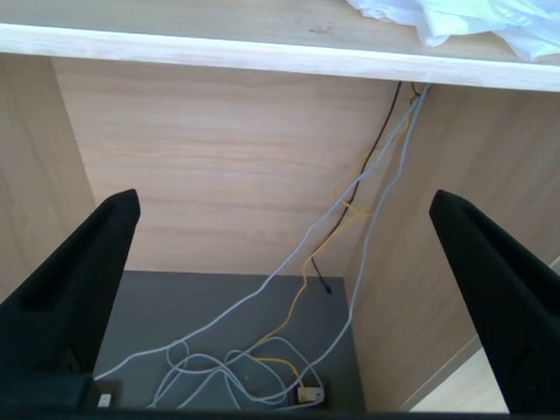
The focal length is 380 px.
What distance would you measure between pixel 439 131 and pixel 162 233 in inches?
29.82

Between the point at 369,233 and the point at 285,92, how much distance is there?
0.448 meters

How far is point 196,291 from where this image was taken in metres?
1.175

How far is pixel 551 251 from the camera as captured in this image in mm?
490

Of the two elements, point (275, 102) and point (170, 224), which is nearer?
point (275, 102)

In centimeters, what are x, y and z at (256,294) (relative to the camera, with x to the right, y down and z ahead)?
(-7.5, 26.6, 118.5)

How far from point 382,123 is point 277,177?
277mm

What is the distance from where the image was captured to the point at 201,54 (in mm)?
261

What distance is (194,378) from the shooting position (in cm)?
101.5

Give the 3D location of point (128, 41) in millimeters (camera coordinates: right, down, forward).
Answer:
(-101, -112, 253)

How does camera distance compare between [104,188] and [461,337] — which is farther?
[104,188]

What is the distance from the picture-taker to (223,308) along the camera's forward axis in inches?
45.15

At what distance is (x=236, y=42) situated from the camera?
10.06 inches

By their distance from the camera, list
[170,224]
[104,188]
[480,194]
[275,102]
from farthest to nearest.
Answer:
[170,224], [104,188], [275,102], [480,194]

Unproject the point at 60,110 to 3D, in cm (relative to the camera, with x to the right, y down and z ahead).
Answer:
(-45.2, -20.5, 77.0)

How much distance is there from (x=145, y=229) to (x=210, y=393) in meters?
0.483

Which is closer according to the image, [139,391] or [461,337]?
[461,337]

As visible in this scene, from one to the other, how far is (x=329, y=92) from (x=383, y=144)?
7.13 inches

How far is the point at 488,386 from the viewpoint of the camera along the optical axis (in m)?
0.719

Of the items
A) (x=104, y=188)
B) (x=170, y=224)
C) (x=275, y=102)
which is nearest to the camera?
(x=275, y=102)

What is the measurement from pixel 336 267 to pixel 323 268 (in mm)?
40

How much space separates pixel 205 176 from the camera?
950mm

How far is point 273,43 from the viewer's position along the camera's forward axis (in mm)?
257
